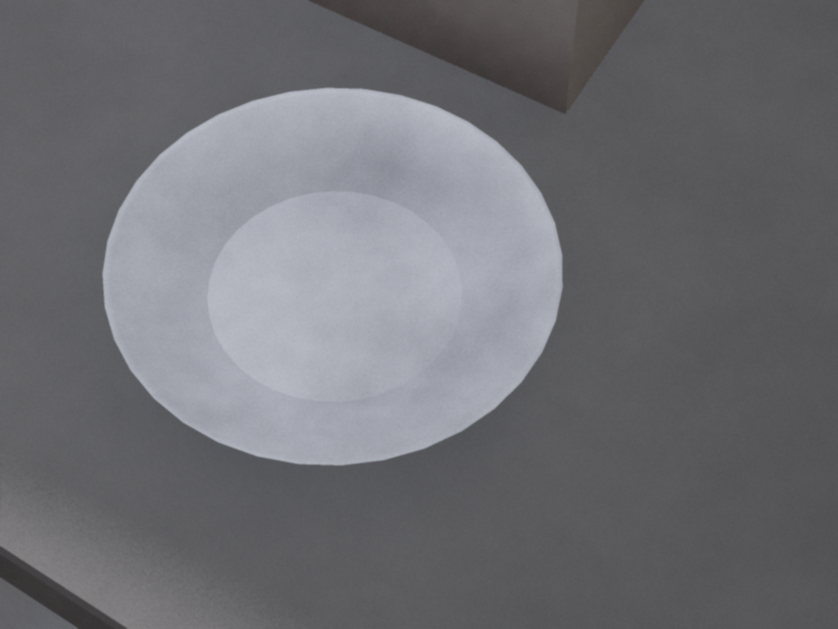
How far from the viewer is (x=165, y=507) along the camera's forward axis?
0.705 m

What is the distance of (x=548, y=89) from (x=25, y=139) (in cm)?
21.9

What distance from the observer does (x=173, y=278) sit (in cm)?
74.9

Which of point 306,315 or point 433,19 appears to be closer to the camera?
point 306,315

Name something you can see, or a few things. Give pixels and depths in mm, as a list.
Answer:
- plate [332,276]: 758 mm

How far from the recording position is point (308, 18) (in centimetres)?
83.8

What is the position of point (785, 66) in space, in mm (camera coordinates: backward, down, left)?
(-825, -107, -158)

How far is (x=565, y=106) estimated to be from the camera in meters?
0.805

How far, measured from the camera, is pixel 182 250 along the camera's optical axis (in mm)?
757

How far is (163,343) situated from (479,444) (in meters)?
0.126

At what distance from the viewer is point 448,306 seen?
750 millimetres

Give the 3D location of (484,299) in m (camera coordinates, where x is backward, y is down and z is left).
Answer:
(-0.747, -0.006, -0.025)

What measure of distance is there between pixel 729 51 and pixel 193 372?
27.9 cm

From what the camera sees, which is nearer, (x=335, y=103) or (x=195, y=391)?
(x=195, y=391)

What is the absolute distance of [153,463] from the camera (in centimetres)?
71.5

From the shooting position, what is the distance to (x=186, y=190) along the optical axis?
30.15 inches

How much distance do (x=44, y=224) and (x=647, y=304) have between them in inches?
9.63

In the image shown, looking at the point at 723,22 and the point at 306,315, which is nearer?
the point at 306,315
